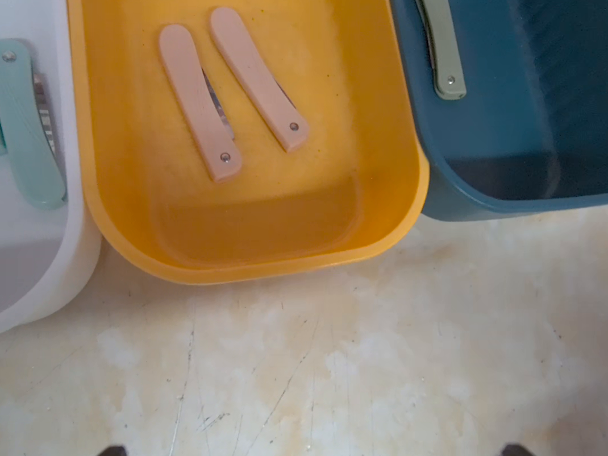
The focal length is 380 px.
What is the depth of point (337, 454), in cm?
22.5
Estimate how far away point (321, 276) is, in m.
0.243
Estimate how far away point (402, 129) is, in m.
0.210
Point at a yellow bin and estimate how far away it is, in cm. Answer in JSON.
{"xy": [315, 207], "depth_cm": 24.7}
